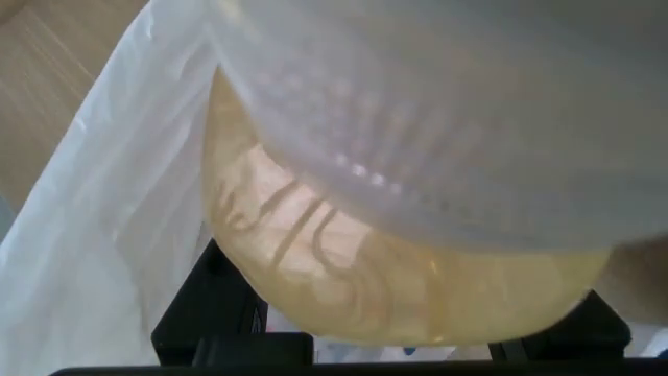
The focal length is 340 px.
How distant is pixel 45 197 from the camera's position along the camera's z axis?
160 millimetres

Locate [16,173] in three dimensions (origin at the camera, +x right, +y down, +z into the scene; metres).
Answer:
(-0.294, -0.012, 0.313)

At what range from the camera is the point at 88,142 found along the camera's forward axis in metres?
0.168

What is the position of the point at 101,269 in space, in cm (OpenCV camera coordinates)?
(-12.4, 4.5, 18.2)

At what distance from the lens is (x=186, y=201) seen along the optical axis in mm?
229

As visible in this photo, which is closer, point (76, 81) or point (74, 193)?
point (74, 193)

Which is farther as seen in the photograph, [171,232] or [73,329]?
[171,232]

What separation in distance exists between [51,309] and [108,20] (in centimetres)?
33.8

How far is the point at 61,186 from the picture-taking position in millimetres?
163

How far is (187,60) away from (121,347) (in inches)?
6.64

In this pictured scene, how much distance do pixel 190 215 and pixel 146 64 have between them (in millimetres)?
103

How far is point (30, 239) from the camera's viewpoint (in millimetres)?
157

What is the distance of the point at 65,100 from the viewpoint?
0.338 m

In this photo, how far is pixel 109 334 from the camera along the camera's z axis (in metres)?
0.189

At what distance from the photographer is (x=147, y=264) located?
20.6 cm

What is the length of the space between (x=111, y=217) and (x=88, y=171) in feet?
0.091

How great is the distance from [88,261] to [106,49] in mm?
280

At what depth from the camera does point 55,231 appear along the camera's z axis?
0.533ft

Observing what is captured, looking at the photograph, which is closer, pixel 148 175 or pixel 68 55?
pixel 148 175

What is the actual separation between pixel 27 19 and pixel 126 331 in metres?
0.424

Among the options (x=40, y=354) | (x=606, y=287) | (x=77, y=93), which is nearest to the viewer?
(x=40, y=354)

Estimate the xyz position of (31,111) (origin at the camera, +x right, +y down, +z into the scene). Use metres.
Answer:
(-0.303, -0.076, 0.340)

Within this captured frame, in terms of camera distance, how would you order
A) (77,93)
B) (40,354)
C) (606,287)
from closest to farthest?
1. (40,354)
2. (606,287)
3. (77,93)
